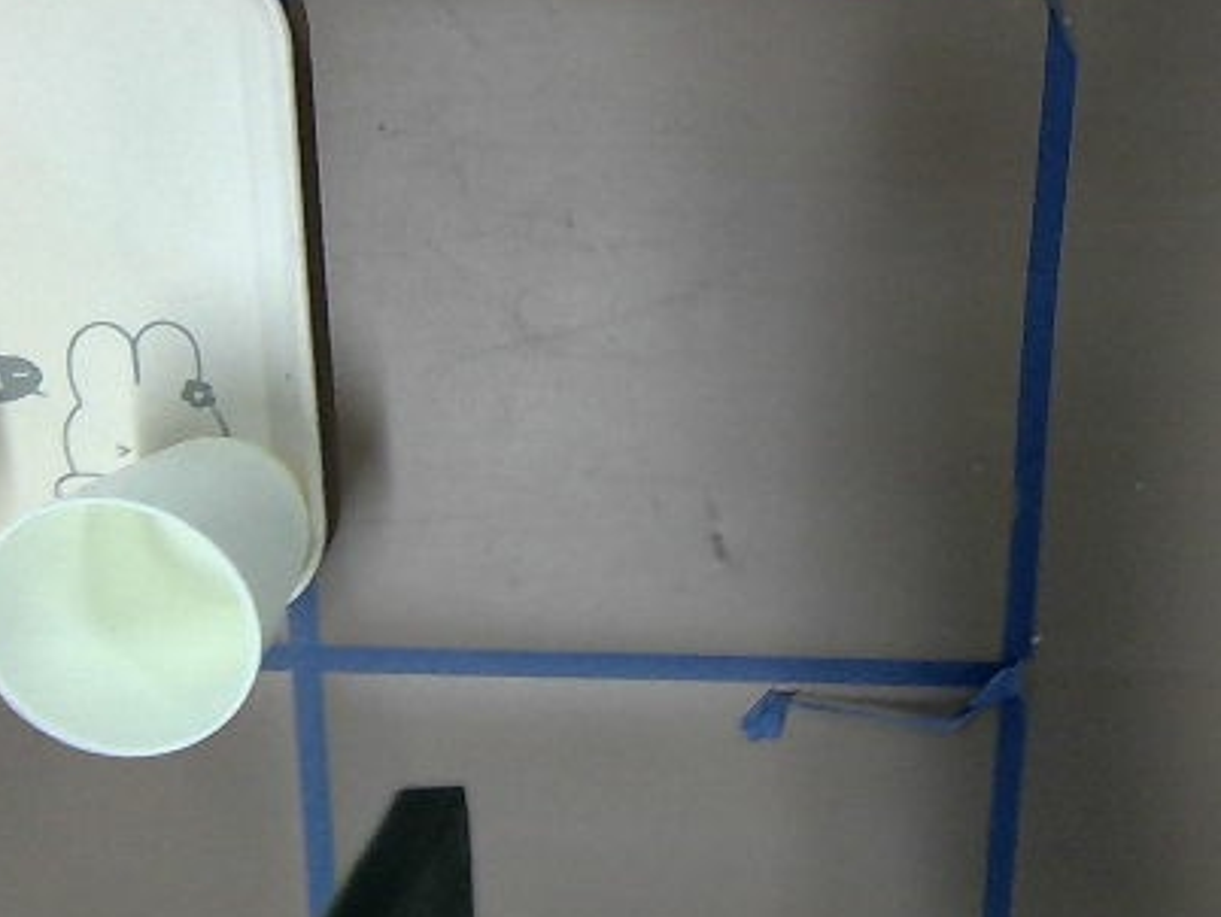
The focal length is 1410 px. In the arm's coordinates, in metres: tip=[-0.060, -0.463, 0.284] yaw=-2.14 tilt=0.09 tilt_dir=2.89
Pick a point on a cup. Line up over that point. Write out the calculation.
Cup: at (132, 602)
Spot straight below the gripper: (822, 306)
Gap right in the picture ≈ -0.220 m
Gap up in the picture ≈ -0.084 m
Picture right, in the arm's axes = (cos(yaw), sin(yaw)) = (cos(-2.14), sin(-2.14)) = (-0.539, -0.842)
Picture up, in the arm's axes = (-sin(yaw), cos(yaw)) = (0.842, -0.539)
Move = gap right × picture right + gap up × picture up = -0.220 × (-0.539, -0.842) + (-0.084) × (0.842, -0.539) = (0.048, 0.231) m
Goal = tip + move = (-0.060, -0.463) + (0.048, 0.231) = (-0.012, -0.232) m
Distance to move = √(0.048² + 0.231²) = 0.236 m
Lined up to begin with (within 0.02 m)? 0.236 ≥ 0.02, so no
